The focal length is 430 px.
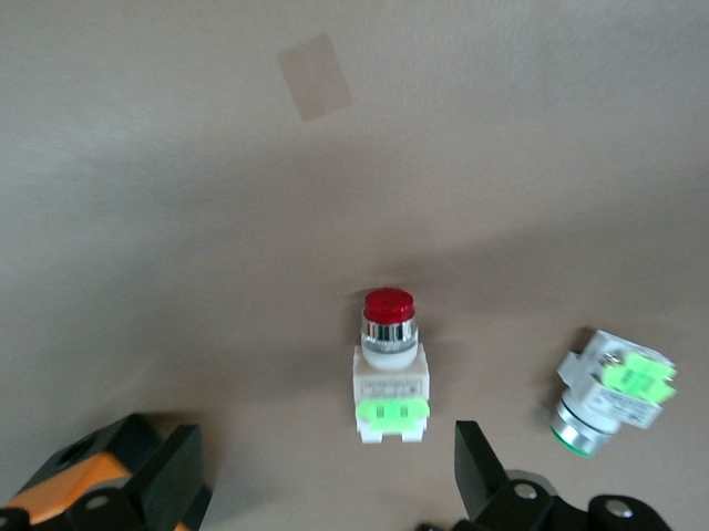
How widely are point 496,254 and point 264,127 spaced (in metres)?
0.125

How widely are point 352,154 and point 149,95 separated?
3.64 inches

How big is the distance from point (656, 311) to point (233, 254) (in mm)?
219

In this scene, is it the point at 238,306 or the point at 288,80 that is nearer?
the point at 288,80

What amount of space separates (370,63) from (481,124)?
0.180 ft

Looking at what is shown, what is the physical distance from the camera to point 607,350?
207 millimetres

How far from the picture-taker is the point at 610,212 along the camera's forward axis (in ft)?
0.665

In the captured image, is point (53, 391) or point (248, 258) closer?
point (248, 258)

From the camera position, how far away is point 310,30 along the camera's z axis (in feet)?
0.579

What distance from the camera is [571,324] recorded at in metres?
0.224

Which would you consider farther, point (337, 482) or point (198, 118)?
point (337, 482)

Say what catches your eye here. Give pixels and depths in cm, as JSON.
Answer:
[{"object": "orange box", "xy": [62, 493], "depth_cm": 20.2}, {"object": "red button", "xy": [389, 365], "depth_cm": 20.5}]

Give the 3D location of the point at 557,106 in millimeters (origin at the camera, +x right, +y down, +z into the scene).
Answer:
(87, -71, 186)

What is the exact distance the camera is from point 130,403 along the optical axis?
9.72 inches

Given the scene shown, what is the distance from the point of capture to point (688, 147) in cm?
19.1

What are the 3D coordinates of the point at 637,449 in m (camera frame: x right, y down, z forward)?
(0.167, 0.108, 0.255)

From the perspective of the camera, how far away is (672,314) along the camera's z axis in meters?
0.222

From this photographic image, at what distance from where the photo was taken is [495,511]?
0.317 feet
